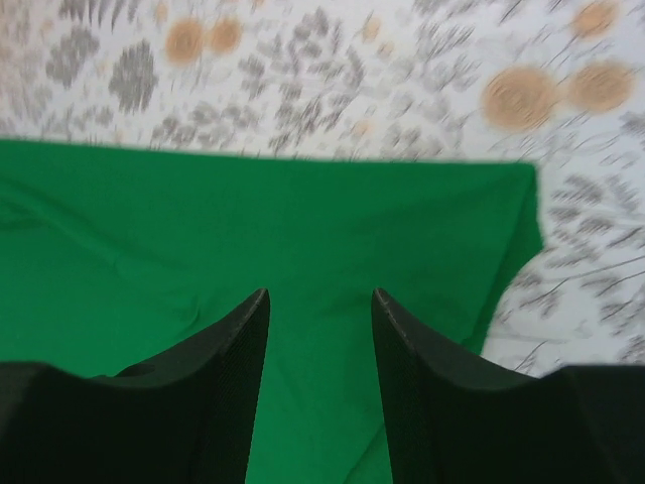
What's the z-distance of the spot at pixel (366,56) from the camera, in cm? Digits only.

26.6

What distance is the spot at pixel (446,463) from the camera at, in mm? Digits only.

64

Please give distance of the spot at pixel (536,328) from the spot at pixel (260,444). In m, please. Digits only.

0.200

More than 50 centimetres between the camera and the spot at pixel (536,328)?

no

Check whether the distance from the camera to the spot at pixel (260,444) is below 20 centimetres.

no

